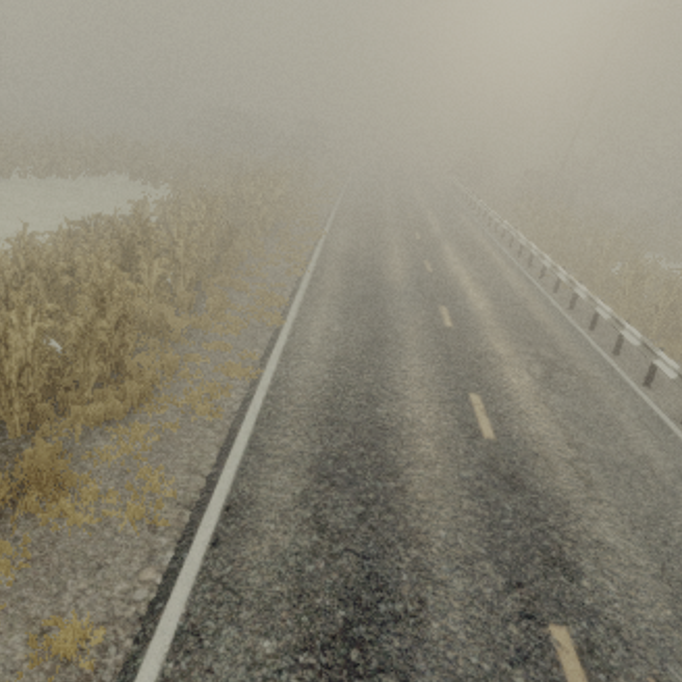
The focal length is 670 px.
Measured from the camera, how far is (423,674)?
5.67 meters

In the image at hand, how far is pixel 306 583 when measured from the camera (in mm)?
6536

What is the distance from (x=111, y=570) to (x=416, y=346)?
9.02 meters

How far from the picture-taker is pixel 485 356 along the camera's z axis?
47.1ft

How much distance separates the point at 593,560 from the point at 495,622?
6.41 feet

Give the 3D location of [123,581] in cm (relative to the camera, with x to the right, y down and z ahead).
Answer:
(-219, 242, 631)

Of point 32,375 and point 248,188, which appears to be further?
point 248,188

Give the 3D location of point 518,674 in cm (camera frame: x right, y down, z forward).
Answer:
(153, 294, 590)

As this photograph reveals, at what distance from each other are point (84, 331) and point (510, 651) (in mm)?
6973

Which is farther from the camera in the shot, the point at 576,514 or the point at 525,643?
the point at 576,514

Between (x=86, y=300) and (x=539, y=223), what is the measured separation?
27969mm

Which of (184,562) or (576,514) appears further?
(576,514)

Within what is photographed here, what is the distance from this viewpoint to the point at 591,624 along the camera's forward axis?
22.2 ft

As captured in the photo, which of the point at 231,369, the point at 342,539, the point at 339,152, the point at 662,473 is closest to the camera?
the point at 342,539

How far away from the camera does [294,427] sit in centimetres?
982

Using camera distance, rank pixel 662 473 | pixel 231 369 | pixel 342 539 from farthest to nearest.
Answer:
pixel 231 369 > pixel 662 473 > pixel 342 539

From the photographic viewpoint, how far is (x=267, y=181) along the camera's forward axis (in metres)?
27.5

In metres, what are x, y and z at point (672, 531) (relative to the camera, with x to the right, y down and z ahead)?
(4.14, 2.45, 8.95)
